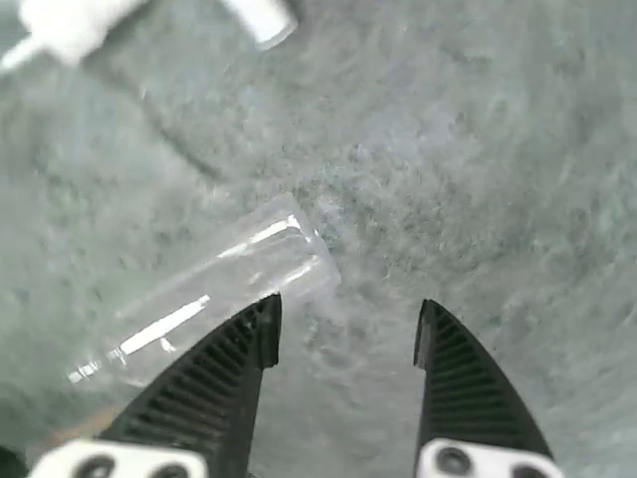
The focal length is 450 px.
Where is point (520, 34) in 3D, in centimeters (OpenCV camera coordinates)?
(8.1, -8.7, 19.1)

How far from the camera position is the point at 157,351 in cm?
20.2

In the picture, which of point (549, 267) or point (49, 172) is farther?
point (549, 267)

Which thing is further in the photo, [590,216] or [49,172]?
[590,216]

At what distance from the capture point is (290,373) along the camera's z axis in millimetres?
210

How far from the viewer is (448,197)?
20.1 centimetres

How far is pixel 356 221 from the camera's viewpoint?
0.653 ft

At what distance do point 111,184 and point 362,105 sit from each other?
110 millimetres

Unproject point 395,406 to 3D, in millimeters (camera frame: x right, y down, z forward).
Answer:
(33, 81, 218)

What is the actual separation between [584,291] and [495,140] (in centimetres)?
8.6

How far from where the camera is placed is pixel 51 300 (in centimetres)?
19.4

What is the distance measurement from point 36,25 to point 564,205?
22.7 cm

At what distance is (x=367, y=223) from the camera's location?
20.0 cm

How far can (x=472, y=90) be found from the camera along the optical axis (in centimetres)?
19.3

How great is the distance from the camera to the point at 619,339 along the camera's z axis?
224mm

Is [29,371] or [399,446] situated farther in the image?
[399,446]

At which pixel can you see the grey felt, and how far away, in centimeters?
[478,149], 19.8 centimeters

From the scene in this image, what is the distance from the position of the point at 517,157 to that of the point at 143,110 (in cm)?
16.1

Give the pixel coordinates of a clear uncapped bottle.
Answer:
(210, 300)
